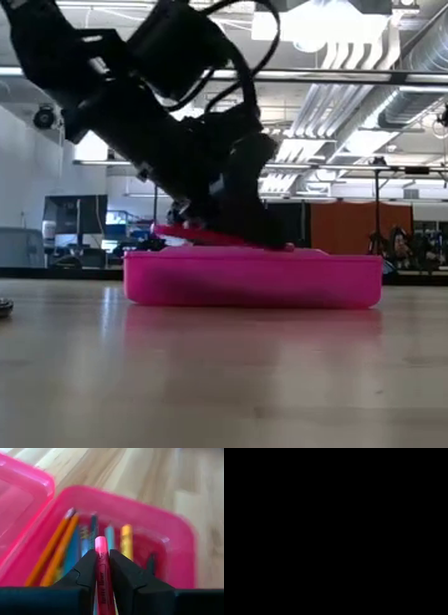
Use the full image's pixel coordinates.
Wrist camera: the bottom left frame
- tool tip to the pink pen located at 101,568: 21 mm.
